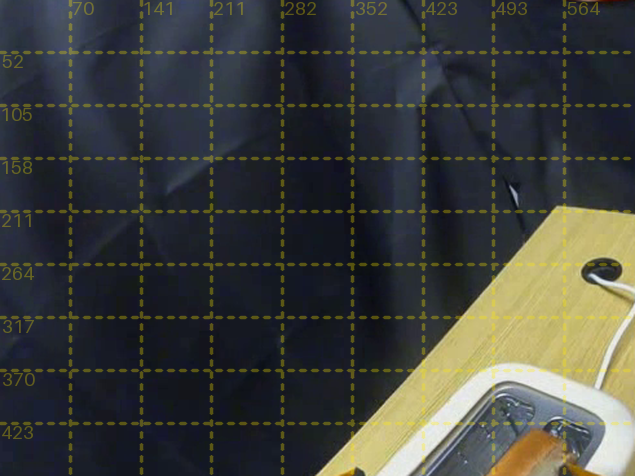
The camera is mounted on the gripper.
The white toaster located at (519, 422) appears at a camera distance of 203 millimetres.
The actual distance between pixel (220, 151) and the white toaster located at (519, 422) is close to 679 millimetres.
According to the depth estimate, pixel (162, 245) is 697 millimetres from the camera.
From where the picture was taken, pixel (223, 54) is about 719 millimetres away.
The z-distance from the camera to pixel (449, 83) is 840 millimetres.
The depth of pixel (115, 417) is 633 millimetres.
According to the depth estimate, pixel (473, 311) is 542 millimetres from the camera.
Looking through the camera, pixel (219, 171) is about 739 millimetres away.
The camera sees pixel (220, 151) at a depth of 738 millimetres.
